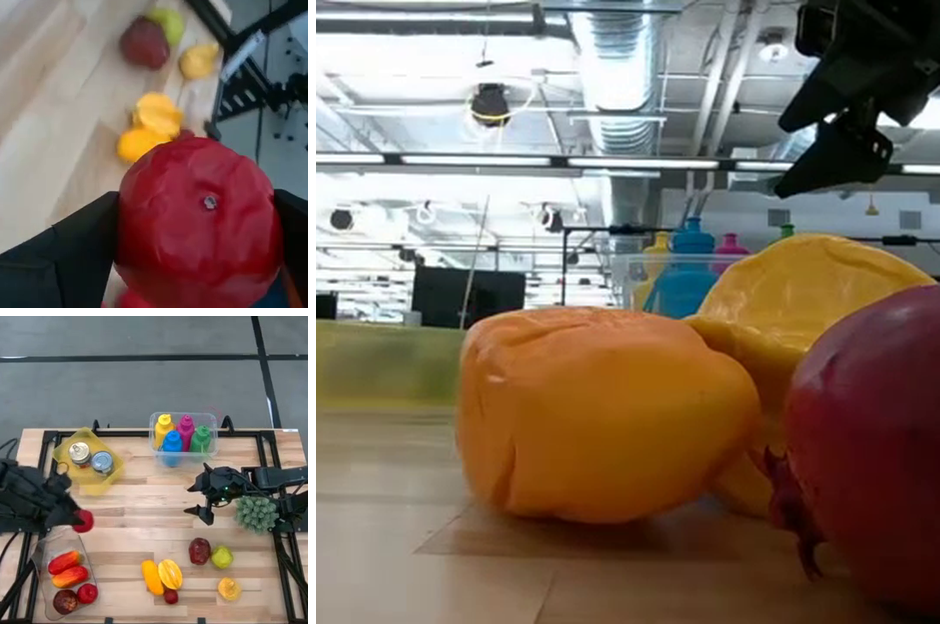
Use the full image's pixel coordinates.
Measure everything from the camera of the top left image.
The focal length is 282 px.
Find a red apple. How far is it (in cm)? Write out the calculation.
Pixel: (198, 222)
Opposite edges: (119, 218), (278, 218)
Span in the image = 278 − 119 = 159 px
Actual span ≈ 5.1 cm
Depth = focal length × actual span ÷ span in the image = 282 × 5.1 ÷ 159 = 9.0 cm
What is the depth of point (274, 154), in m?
2.91
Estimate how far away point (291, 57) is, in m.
4.02
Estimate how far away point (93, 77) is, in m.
0.43
